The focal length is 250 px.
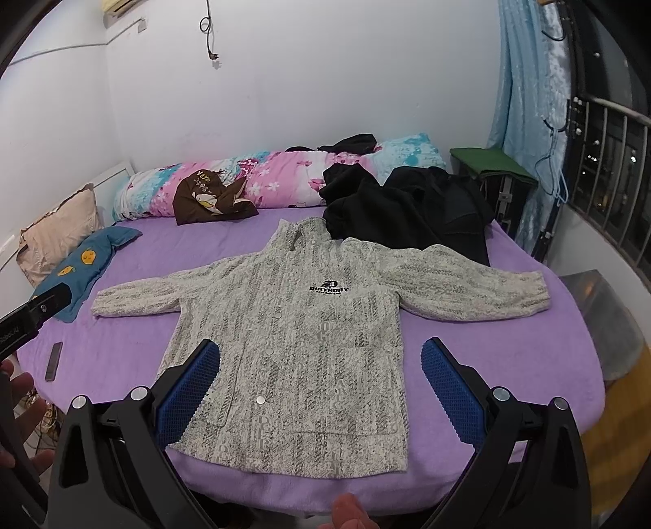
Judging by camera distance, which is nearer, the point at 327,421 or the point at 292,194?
the point at 327,421

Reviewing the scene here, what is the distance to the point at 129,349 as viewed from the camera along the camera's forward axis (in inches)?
20.42

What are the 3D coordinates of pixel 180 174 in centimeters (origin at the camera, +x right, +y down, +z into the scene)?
(-79.6, -55.0, 117.2)

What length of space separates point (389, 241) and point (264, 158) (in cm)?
87.4

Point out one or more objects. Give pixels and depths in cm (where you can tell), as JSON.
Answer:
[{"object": "black logo", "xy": [328, 289], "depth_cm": 61.9}, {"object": "dark phone", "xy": [54, 360]}, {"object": "brown garment", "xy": [208, 200], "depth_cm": 104.5}, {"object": "grey-white knitted jacket", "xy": [301, 326], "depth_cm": 54.8}, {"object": "rolled floral quilt", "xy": [277, 175], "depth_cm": 109.6}, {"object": "purple bed", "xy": [509, 358], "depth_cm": 39.8}]

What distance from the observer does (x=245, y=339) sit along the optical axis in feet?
1.77

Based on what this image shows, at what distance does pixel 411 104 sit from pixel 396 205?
898 millimetres

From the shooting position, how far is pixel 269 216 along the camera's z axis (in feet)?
3.45

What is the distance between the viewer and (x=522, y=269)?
56.5 centimetres

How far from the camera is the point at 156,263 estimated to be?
0.86 meters

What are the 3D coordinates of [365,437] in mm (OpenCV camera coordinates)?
(70, 271, 347)

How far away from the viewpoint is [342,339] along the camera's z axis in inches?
20.23

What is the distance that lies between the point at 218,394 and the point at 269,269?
0.38 meters

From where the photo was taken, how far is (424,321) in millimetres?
534

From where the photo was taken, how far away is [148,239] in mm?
1015

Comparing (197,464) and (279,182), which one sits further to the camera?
(279,182)

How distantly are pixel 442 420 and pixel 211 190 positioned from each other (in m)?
1.22

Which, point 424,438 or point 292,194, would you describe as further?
point 292,194
